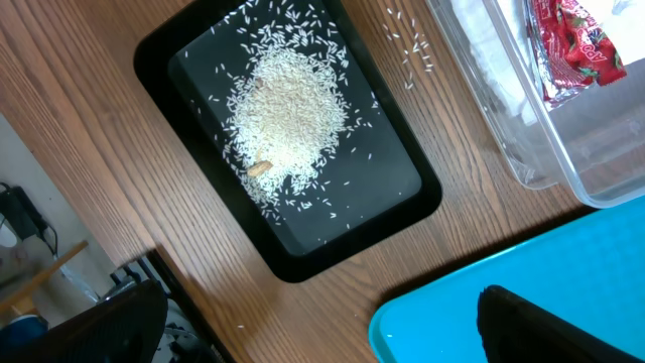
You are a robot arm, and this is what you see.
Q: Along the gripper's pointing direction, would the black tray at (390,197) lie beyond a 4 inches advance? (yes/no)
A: Yes.
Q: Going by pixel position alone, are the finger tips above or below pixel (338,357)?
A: Above.
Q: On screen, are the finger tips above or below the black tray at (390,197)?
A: Below.
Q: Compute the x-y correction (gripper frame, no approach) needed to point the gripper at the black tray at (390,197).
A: 2.8 inches right, 3.7 inches down.
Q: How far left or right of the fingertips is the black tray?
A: 2.8 inches right.
